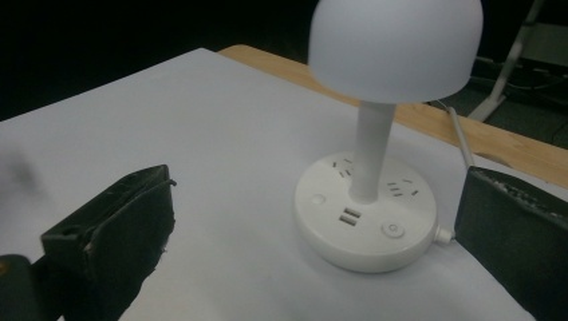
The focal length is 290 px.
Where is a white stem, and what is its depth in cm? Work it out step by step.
Position in the image: (375, 118)
Endpoints: (355, 151), (384, 154)
Apparent size = √((384 - 355)² + (154 - 151)²) = 29 px
Physical size ≈ 2.0 cm
Distance from the camera = focal length × physical size / apparent size = 290 × 2.0 / 29 = 20.0 cm
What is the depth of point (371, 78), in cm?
13.8
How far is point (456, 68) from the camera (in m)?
0.138
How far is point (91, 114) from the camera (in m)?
0.434
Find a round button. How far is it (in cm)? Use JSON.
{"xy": [393, 230], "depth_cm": 21.3}
